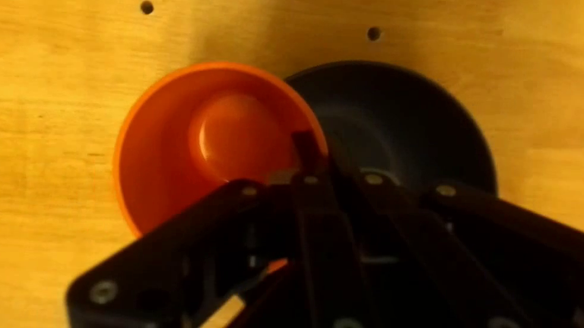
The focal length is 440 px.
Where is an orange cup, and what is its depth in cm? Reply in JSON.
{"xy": [212, 120], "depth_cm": 23.2}
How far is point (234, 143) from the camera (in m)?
0.233
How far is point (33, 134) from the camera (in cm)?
31.7
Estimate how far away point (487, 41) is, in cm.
30.7
